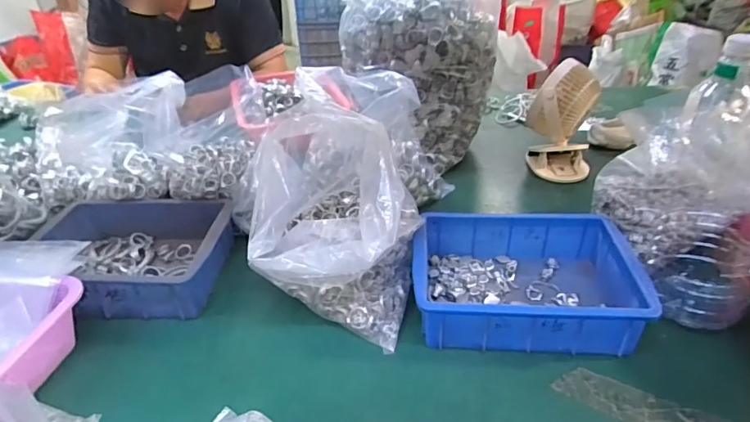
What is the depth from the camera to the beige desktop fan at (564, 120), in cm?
79.7
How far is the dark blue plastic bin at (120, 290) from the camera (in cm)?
62.1
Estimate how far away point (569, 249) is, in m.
0.507
